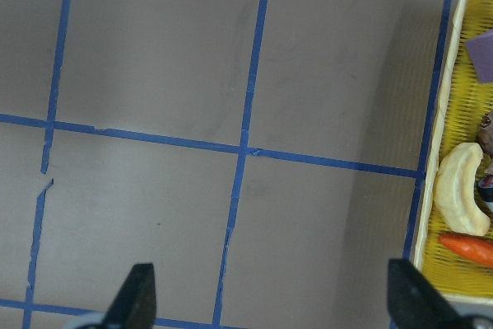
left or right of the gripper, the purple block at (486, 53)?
Right.
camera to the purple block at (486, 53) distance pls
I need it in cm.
45.1 cm.
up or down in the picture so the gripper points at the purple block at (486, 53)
Up.
